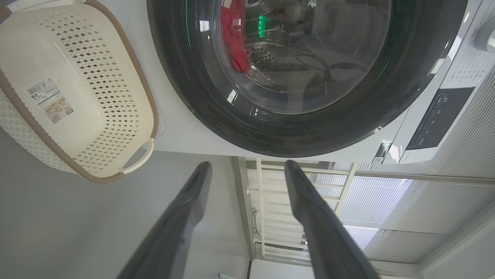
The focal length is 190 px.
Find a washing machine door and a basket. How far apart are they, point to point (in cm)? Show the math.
Washing machine door: at (185, 97), depth ≈ 38.8 cm
Basket: at (116, 50), depth ≈ 37.5 cm
Offset in the image plane ≈ 17.2 cm
Depth offset = 38.8 - 37.5 = 1.3 cm
Total distance = sqrt(offset in the image plane^2 + depth offset^2) = sqrt(17.2^2 + 1.3^2) = 17.2 cm
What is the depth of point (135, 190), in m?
0.599
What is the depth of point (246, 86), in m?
0.417
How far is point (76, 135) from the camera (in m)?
0.405
